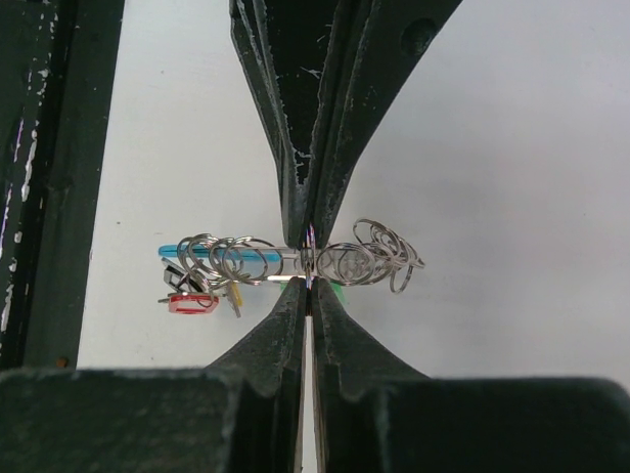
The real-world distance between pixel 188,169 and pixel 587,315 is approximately 0.356 m.
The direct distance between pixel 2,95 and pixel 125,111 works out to 0.075 m.
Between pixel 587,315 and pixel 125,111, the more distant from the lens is pixel 587,315.
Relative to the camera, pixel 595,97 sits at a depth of 0.440 m.
